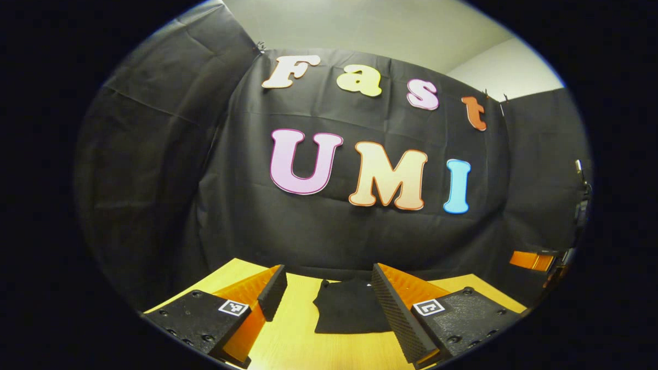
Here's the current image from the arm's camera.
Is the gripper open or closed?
It is open.
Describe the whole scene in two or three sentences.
A fisheye view shows a gripper with black and orange fingers over a light wooden-looking table, with a piece of black cloth lying on it. Behind the table hangs a black fabric backdrop with large colorful letters that spell "Fast UMI". A pale wall or ceiling shows above the backdrop.
What is the depth value of the black garment located at (347, 312) (cm)? Reply in plain English.
The scene depth at the black garment located at (347, 312) is 35.2 cm.
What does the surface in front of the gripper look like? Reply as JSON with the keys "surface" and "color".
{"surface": "wooden-looking tabletop", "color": "light yellow-brown"}
